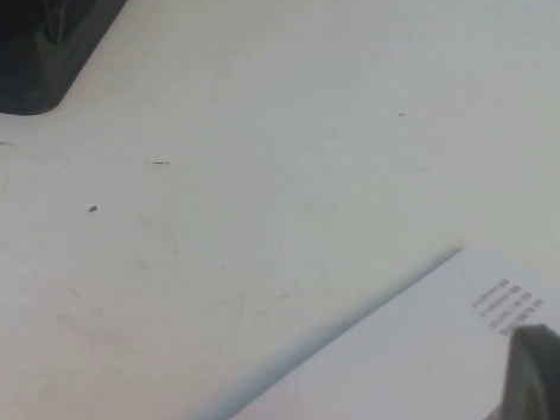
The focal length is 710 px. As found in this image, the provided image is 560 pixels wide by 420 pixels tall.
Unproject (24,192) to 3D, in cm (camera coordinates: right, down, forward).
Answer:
(-11.8, -0.8, 33.5)

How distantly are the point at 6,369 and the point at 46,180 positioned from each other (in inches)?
4.41

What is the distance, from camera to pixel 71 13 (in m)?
0.43

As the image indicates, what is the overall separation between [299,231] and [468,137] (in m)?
0.12

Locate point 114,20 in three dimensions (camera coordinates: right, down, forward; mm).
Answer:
(-108, -124, 477)

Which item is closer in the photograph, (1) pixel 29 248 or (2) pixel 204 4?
(1) pixel 29 248

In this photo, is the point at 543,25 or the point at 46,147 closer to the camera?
the point at 46,147

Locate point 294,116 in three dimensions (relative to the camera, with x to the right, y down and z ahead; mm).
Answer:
(8, -51, 394)

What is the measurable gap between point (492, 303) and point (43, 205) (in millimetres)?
201

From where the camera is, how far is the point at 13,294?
0.28 metres

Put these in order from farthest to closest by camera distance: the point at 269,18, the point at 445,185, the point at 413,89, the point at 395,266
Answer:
the point at 269,18, the point at 413,89, the point at 445,185, the point at 395,266

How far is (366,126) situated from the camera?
38.9 centimetres

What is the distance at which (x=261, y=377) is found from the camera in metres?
0.26

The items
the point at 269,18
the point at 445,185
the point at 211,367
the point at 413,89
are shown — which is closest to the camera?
the point at 211,367

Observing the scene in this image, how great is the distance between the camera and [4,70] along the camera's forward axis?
1.232 feet

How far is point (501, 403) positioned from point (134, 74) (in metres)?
0.28

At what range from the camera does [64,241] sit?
1.017 feet

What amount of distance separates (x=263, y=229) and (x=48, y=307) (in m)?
0.10

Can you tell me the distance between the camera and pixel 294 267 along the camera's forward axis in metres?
0.30

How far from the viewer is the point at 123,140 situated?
0.37 m

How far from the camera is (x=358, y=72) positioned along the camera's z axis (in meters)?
0.43

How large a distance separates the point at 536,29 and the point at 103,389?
381 mm

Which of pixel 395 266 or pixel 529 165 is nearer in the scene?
pixel 395 266
